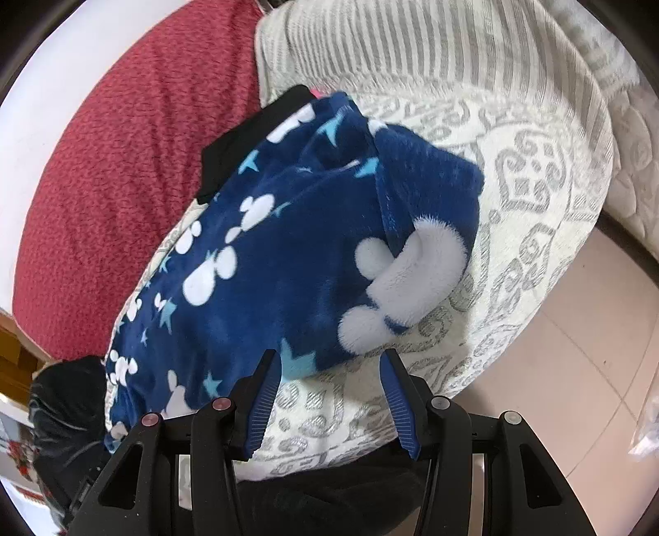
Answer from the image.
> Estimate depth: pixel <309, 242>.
About 7 in.
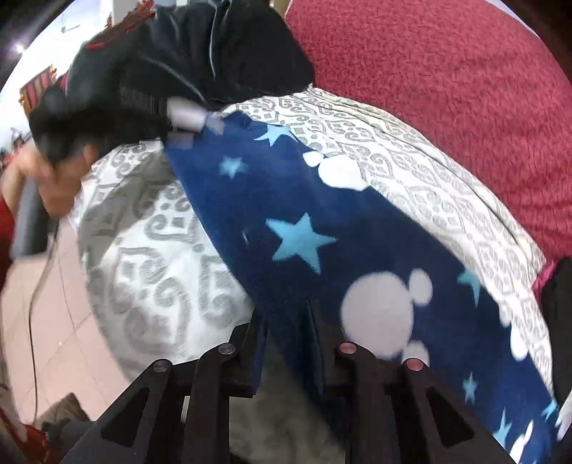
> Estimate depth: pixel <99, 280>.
About 6 in.
